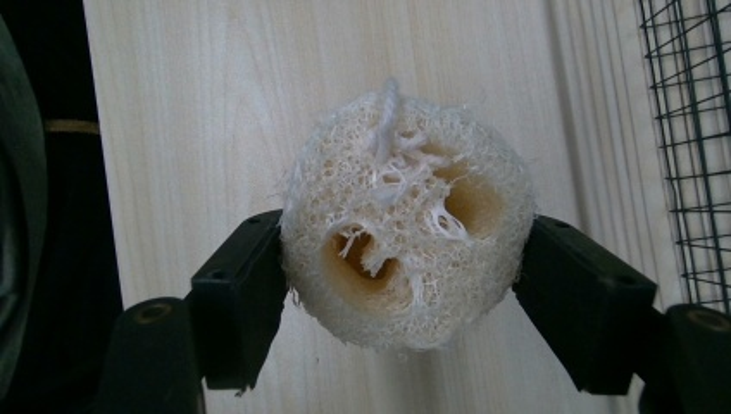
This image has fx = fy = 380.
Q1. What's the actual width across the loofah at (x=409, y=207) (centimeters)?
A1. Roughly 5.6 cm

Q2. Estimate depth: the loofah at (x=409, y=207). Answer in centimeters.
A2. Roughly 7.9 cm

